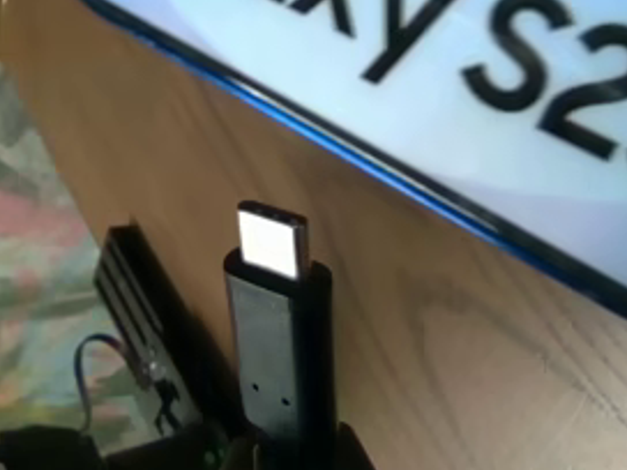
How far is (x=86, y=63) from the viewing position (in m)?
0.618

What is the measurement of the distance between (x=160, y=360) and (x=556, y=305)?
28.9 cm

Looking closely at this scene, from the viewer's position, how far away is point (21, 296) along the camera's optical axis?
3.676ft

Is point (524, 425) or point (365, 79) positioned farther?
point (524, 425)

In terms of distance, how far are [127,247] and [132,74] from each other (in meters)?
0.131

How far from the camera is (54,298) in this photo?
45.65 inches

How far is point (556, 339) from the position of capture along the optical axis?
30.5 centimetres

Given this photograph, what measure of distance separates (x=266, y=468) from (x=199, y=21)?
0.050 metres

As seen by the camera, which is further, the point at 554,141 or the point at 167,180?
the point at 167,180

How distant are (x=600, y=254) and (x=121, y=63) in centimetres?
56.3

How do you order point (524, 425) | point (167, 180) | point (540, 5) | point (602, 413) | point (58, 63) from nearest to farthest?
point (540, 5) < point (602, 413) < point (524, 425) < point (167, 180) < point (58, 63)

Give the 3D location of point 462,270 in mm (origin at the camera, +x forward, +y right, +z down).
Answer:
(338, 66, 16)

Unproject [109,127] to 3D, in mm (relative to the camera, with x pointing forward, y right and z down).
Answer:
(595, -165, -87)

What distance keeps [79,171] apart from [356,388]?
1.207 feet

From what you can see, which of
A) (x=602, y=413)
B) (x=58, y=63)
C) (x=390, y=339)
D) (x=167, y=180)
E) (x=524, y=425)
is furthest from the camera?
(x=58, y=63)

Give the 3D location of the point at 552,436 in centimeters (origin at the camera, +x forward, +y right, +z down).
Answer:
(31.2, 9.6, 8.2)

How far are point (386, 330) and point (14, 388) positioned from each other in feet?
3.485

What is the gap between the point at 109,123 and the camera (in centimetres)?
59.4

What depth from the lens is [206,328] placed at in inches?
20.05

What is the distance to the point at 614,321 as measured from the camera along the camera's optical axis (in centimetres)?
28.5

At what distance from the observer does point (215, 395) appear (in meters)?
0.484

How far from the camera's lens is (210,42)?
0.066m

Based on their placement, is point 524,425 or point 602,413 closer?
point 602,413
